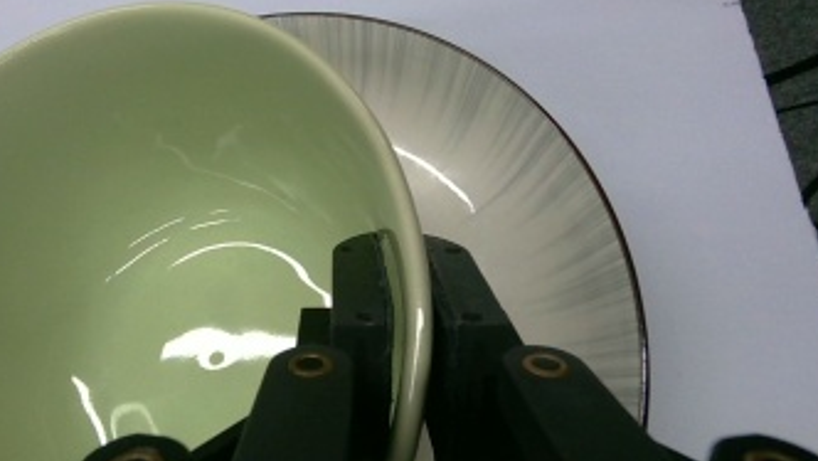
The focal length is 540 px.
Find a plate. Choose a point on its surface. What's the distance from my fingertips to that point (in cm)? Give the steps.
Where the fingertips would meet: at (393, 277), depth: about 11.2 cm
Plate: at (518, 183), depth: about 13.1 cm
Forward = object depth - fingertip depth = 13.1 - 11.2 = 1.9 cm
Right of the fingertips: about 3.2 cm
Down from the fingertips: about -2.2 cm
Total distance = sqrt(forward^2 + right^2 + down^2) = sqrt(1.9^2 + 3.2^2 + (-2.2)^2) = 4.3 cm
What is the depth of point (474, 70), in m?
0.133
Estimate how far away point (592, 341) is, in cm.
11.4
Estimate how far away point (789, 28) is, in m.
0.751
